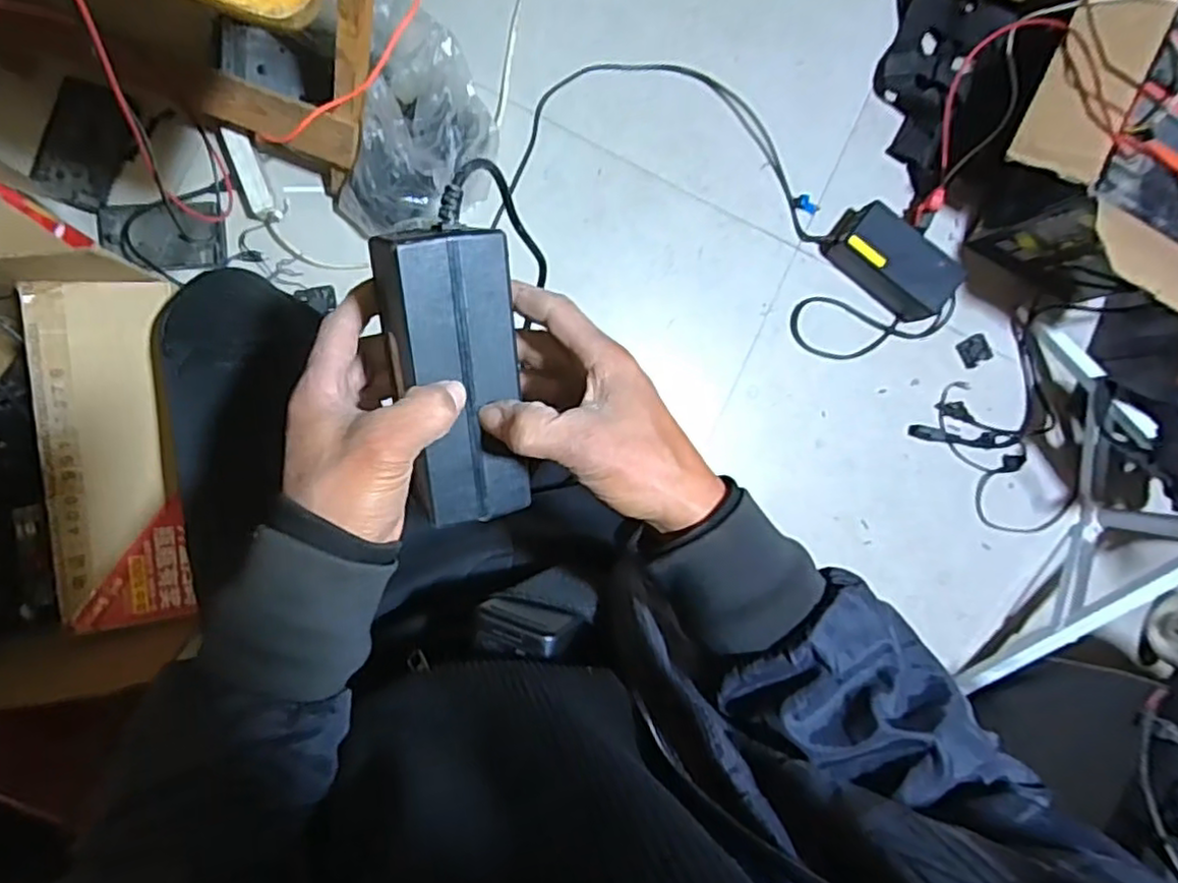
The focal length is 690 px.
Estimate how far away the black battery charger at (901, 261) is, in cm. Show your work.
Opposite edges: (838, 220), (944, 306)
Actual size ~ 19.1 cm
Apparent size = sqrt((944 - 838)**2 + (306 - 220)**2) = 136 px
Depth = focal length * actual size / apparent size = 690 * 19.1 / 136 = 96.9 cm
